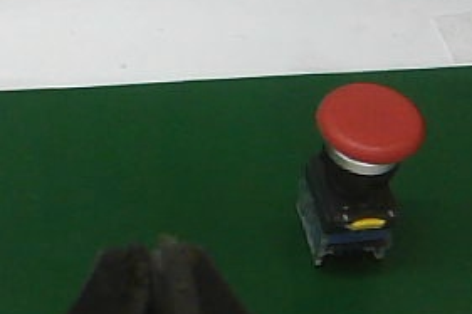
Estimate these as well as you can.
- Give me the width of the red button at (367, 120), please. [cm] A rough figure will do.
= 4
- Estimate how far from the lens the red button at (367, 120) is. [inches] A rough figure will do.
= 12
